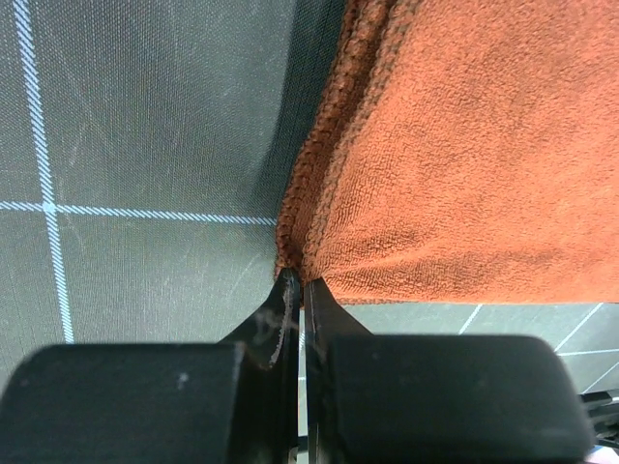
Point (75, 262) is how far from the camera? 0.135 metres
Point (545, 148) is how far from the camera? 0.142 metres
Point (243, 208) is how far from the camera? 0.139 metres
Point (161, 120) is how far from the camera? 0.113 metres
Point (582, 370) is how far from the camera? 0.327 metres
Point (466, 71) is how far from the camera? 0.117 metres
